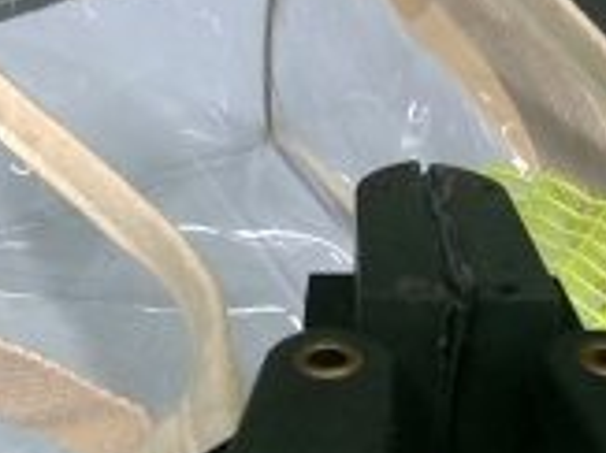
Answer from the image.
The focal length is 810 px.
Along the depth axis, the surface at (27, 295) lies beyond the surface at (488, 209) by 8.3 inches.
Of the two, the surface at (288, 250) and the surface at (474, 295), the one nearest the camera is the surface at (474, 295).
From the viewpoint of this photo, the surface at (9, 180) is 13.0 inches away.
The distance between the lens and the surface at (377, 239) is 3.8 inches.
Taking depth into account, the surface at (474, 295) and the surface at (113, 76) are 12.8 inches apart.
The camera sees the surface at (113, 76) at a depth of 15.0 inches.
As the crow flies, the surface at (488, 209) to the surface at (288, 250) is 9.3 inches.
